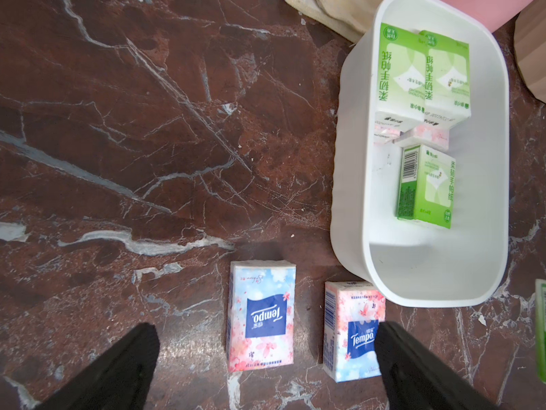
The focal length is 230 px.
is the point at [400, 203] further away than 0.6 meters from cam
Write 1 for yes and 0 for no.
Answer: 0
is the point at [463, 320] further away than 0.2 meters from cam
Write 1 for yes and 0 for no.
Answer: 1
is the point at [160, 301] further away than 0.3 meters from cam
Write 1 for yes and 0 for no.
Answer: 0
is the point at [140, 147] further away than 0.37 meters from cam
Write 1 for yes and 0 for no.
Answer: 0
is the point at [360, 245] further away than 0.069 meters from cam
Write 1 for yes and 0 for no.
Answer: 1
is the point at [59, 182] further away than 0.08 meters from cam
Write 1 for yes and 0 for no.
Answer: 1
